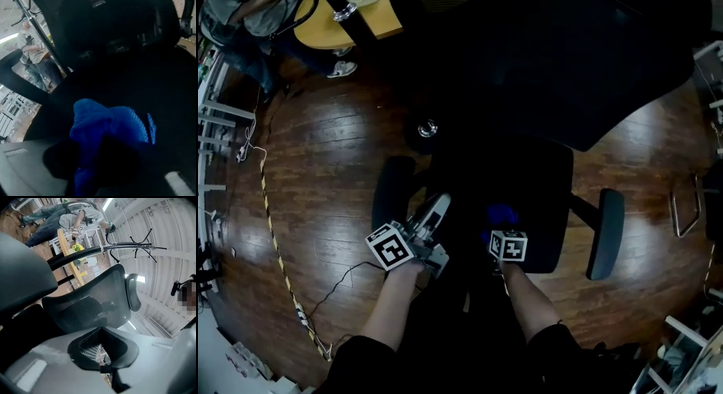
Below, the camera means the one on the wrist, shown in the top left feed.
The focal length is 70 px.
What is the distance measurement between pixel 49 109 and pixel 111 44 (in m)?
0.316

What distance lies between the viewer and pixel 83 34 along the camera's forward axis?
0.191 m

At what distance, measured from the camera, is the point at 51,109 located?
7.92 inches

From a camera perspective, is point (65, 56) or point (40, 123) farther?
point (65, 56)

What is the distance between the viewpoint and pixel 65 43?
219 millimetres

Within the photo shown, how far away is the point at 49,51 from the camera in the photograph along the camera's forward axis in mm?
364

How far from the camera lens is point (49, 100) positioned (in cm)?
23.6

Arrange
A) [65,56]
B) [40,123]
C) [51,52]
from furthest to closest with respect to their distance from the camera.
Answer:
[51,52]
[65,56]
[40,123]

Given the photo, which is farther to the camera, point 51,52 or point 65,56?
point 51,52

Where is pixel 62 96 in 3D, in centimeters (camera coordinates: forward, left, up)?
(22.8, 12.1, 0.4)

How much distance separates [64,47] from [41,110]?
0.258m

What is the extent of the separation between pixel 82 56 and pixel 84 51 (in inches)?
0.94

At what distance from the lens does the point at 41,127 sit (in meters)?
0.164

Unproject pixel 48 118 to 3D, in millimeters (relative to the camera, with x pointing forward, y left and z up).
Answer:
(180, 144, -62)

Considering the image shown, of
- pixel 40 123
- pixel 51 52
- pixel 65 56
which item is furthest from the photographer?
pixel 51 52

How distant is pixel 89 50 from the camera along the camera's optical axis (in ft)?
0.808

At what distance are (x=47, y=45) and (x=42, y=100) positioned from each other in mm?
379

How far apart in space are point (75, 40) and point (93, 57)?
9.7 cm

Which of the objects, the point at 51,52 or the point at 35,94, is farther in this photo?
the point at 51,52

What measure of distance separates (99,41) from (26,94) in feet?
1.046

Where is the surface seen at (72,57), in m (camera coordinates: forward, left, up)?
(0.278, 0.108, 0.177)

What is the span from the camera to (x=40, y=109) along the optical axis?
0.214 metres
